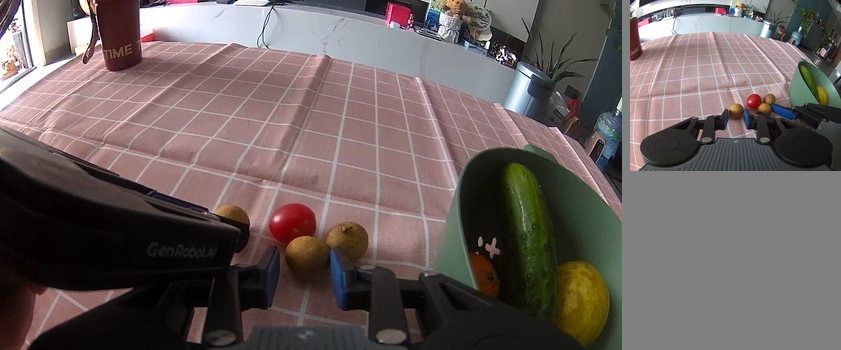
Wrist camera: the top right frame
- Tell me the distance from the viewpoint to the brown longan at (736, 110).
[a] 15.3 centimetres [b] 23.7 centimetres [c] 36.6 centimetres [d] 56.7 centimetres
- [a]
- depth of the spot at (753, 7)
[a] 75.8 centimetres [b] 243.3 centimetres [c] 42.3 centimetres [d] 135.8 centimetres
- [d]
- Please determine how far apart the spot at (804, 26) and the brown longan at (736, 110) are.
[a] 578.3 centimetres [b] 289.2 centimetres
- [b]
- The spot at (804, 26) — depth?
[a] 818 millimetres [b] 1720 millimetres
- [b]
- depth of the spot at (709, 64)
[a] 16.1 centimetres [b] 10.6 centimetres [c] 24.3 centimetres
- [c]
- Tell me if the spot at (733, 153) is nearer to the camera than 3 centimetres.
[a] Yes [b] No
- [b]
